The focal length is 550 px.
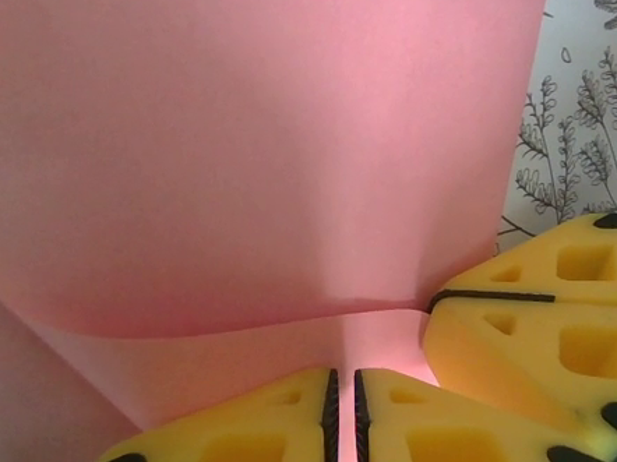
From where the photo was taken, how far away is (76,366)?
0.07 metres

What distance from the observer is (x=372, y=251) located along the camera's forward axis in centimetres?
9.7

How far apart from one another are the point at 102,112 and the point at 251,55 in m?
0.02

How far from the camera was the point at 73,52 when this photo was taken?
64 mm

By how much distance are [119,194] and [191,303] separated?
0.02 meters

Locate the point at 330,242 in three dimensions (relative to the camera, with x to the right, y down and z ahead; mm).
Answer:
(4, 2, 91)

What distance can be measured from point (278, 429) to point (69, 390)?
0.094ft

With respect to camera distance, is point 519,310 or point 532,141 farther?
point 532,141

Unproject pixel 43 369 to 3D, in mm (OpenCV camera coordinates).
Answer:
(-34, 18, 73)

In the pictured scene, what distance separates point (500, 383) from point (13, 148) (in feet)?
0.26

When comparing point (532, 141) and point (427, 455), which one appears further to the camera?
point (532, 141)

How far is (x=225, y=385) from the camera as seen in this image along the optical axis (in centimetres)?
8.8

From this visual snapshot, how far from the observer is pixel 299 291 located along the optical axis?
0.298ft

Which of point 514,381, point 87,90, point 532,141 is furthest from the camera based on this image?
point 532,141

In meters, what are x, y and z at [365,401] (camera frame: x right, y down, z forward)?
(0.008, 0.024, 0.077)

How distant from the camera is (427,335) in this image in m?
0.11

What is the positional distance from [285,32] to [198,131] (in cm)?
1.9

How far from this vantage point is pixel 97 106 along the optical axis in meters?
0.07

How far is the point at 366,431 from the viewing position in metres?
0.07

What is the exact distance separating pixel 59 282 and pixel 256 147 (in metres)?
0.03

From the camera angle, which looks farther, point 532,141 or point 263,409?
point 532,141

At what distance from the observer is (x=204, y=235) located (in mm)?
79

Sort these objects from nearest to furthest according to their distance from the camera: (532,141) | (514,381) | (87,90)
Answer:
(87,90), (514,381), (532,141)
